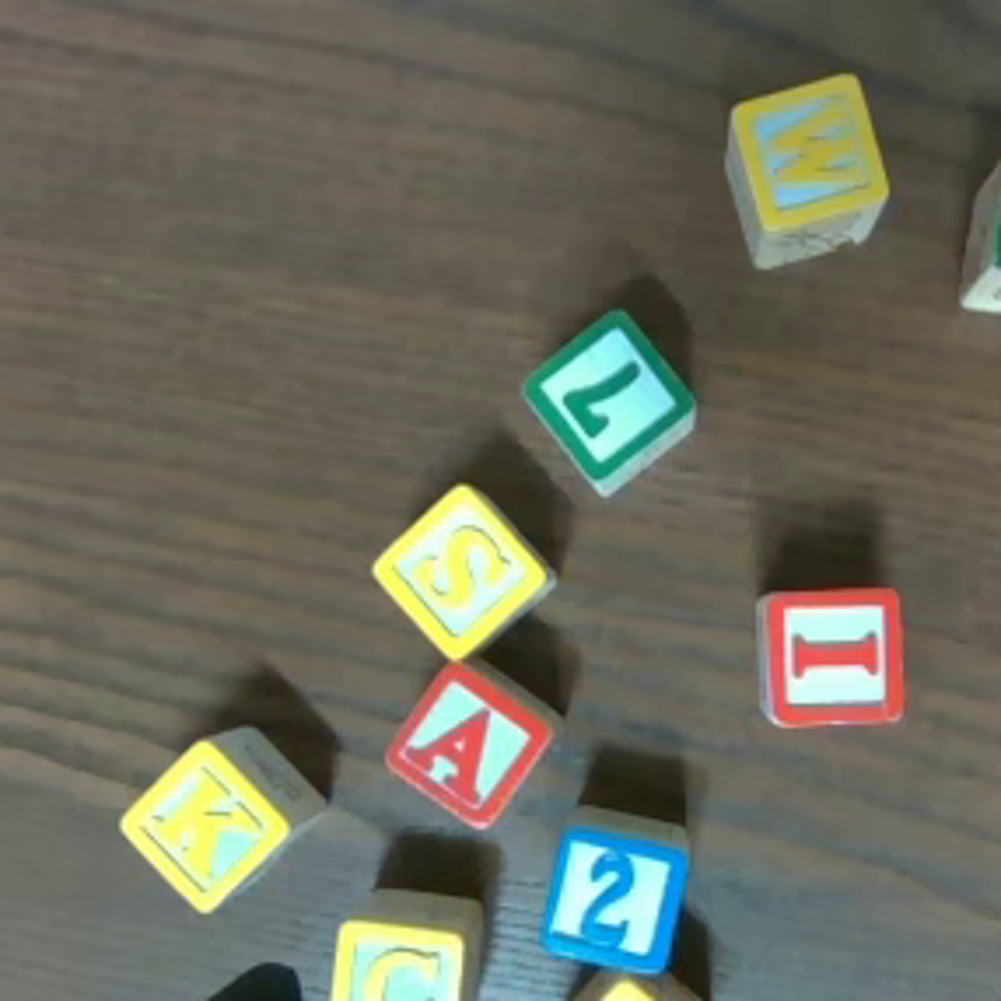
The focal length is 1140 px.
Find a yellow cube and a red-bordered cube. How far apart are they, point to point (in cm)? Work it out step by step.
Yellow cube: pixel (463, 575), depth ≈ 26.1 cm
Red-bordered cube: pixel (470, 747), depth ≈ 26.1 cm
Difference in the image plane ≈ 3.9 cm
Depth difference = 26.1 − 26.1 = 0.0 cm
Total distance = √(difference in the image plane² + depth difference²) = √(3.9² + 0.0²) = 3.9 cm
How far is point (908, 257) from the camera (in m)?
0.287
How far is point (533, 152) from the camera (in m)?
0.289
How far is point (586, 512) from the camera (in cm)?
29.0
